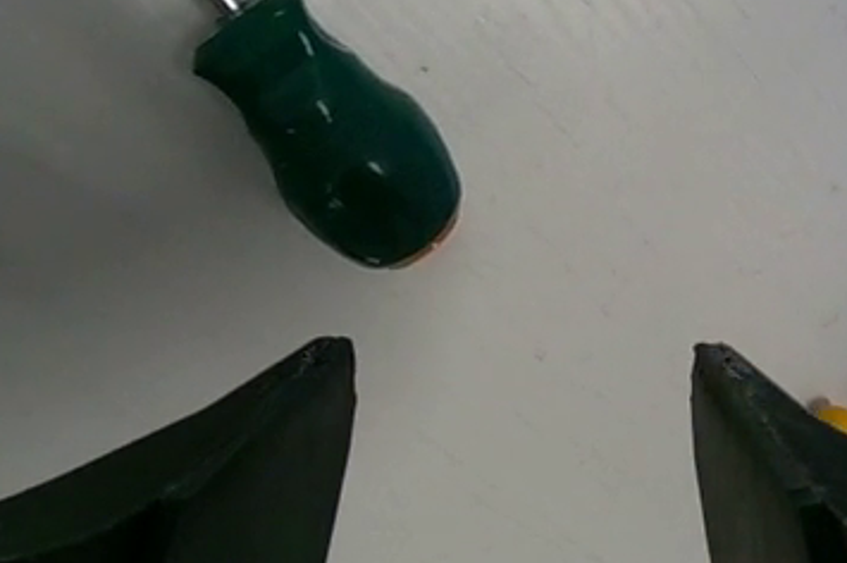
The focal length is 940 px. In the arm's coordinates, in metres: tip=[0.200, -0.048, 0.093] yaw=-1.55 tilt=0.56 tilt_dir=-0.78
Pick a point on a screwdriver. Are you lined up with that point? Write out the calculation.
Screwdriver: pixel (361, 163)
Where the gripper would land: (419, 221)
Error right in the image: about -0.010 m
Error up in the image: about 0.014 m
Image right, in the arm's axes = (cos(yaw), sin(yaw)) = (cos(-1.55), sin(-1.55)) = (0.021, -1.000)
Image up, in the arm's axes = (-sin(yaw), cos(yaw)) = (1.000, 0.021)
Move = error right * image right + error up * image up = -0.010 * (0.021, -1.000) + 0.014 * (1.000, 0.021) = (0.014, 0.010) m
New position = tip + move = (0.200, -0.048) + (0.014, 0.010) = (0.214, -0.038) m
Distance to move = sqrt(0.014^2 + 0.010^2) = 0.017 m
Lined up (within 0.02 m)? 0.017 < 0.02, so yes
